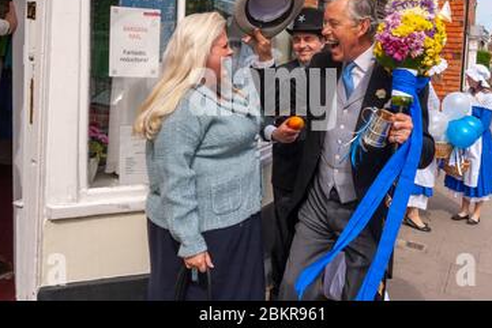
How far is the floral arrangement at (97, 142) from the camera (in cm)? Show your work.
Endpoints: (96, 124), (95, 158)
Physical size ≈ 20.1 cm
Size in the image = √((96 - 95)² + (158 - 124)²) = 34 px
Focal length ≈ 490 px
Distance = focal length · physical size / size in the image = 490 · 20.1 / 34 = 289.7 cm
